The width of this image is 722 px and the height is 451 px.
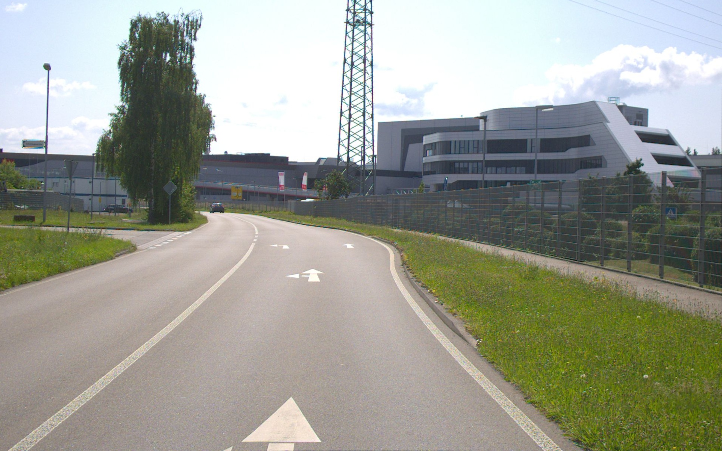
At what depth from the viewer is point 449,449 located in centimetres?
822

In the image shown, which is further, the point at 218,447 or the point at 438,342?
the point at 438,342

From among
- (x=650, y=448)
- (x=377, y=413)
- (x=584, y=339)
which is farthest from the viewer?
(x=584, y=339)

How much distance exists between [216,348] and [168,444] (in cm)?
533

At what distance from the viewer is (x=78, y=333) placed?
15.3 meters

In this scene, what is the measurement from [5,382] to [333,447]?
162 inches

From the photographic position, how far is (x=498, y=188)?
48.6m

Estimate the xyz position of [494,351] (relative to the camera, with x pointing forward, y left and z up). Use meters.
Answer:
(13.18, -1.39, -1.33)

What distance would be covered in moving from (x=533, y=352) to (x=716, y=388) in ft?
9.04

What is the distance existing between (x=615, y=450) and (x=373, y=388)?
3.42 m

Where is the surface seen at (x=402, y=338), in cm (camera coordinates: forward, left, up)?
(1493, -51, -135)

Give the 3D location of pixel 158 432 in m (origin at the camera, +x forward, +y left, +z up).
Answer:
(8.71, 1.35, -1.42)

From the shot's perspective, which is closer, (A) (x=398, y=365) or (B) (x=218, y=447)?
(B) (x=218, y=447)

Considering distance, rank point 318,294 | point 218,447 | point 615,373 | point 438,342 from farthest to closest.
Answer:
point 318,294, point 438,342, point 615,373, point 218,447

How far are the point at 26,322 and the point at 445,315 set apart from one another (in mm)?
5603

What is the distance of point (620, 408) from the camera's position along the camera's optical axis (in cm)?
918

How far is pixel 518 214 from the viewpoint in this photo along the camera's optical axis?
43.8 m

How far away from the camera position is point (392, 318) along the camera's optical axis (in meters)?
17.5

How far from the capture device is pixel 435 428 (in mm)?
8912

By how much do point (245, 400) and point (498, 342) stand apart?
435 centimetres

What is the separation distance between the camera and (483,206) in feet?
172

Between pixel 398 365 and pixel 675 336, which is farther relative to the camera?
pixel 675 336

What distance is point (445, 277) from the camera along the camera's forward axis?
2289cm
